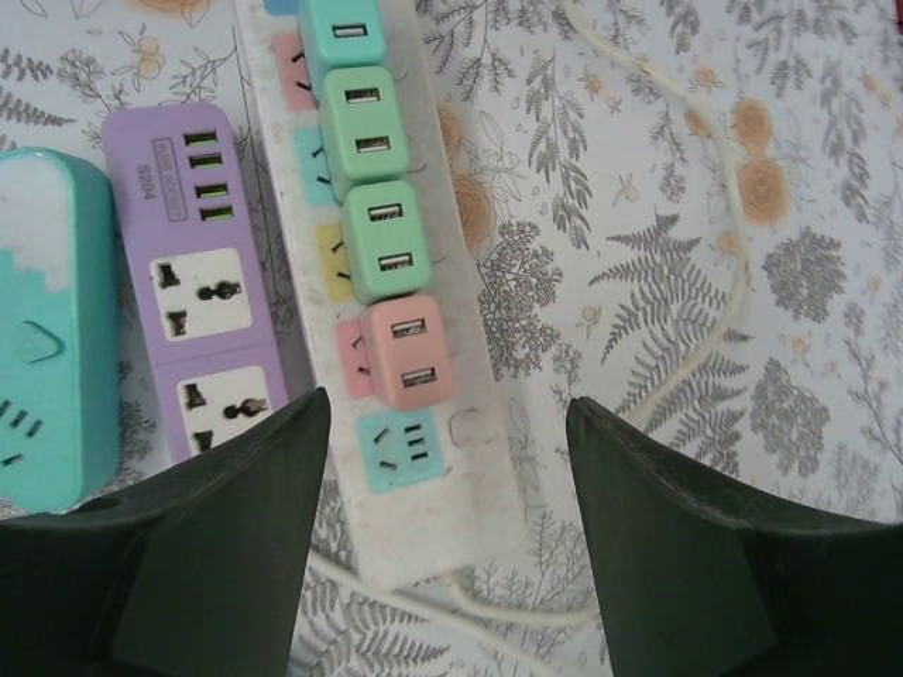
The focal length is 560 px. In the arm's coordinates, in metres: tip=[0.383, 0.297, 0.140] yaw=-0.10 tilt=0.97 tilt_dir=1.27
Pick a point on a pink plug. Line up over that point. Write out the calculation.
Pink plug: at (402, 354)
Spot straight below the gripper: (410, 400)
Error right in the image ~ -0.004 m
Error up in the image ~ 0.017 m
Image right, in the arm's axes = (cos(yaw), sin(yaw)) = (cos(-0.10), sin(-0.10)) = (0.995, -0.100)
Image up, in the arm's axes = (-sin(yaw), cos(yaw)) = (0.100, 0.995)
Move = error right * image right + error up * image up = -0.004 * (0.995, -0.100) + 0.017 * (0.100, 0.995) = (-0.002, 0.017) m
New position = tip + move = (0.383, 0.297) + (-0.002, 0.017) = (0.381, 0.314) m
Distance to move = sqrt((-0.002)**2 + 0.017**2) = 0.017 m
Lined up already (within 0.02 m)? 0.017 < 0.02, so yes
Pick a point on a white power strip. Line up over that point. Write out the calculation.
White power strip: at (425, 529)
Spot straight below the gripper: (410, 400)
Error right in the image ~ 0.017 m
Error up in the image ~ -0.059 m
Image right, in the arm's axes = (cos(yaw), sin(yaw)) = (cos(-0.10), sin(-0.10)) = (0.995, -0.100)
Image up, in the arm's axes = (-sin(yaw), cos(yaw)) = (0.100, 0.995)
Move = error right * image right + error up * image up = 0.017 * (0.995, -0.100) + (-0.059) * (0.100, 0.995) = (0.011, -0.060) m
New position = tip + move = (0.383, 0.297) + (0.011, -0.060) = (0.394, 0.237) m
Distance to move = sqrt(0.011**2 + (-0.060)**2) = 0.061 m
Lined up already (within 0.02 m)? 0.061 >= 0.02, so no
